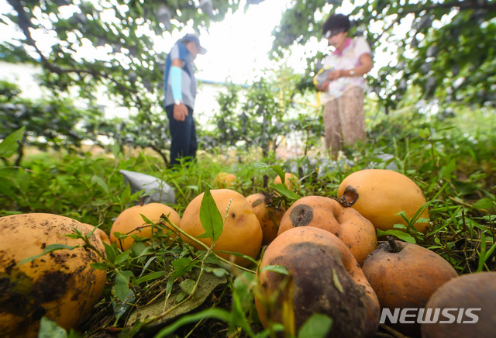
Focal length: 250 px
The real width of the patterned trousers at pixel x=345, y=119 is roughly forty-six centimetres.
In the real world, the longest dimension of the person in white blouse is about one hundred fifty-six centimetres.
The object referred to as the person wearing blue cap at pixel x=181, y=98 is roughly one hundred forty-three centimetres long.
